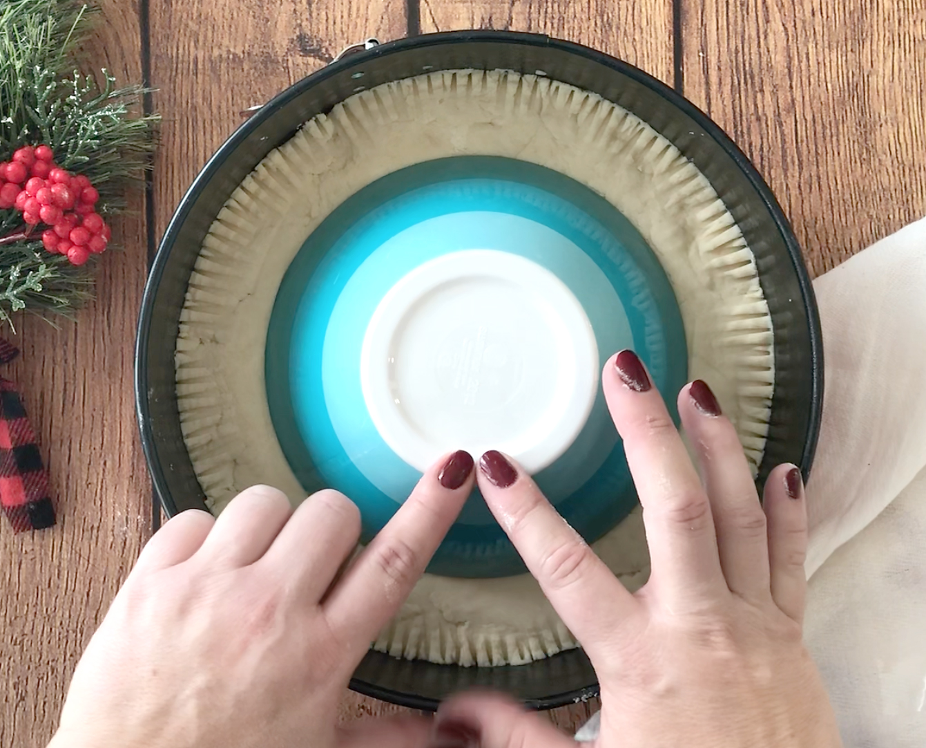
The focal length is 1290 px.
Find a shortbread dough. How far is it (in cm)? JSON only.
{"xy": [435, 135], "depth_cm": 49.5}
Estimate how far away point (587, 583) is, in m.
0.416
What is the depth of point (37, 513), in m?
0.520
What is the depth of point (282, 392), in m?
0.494
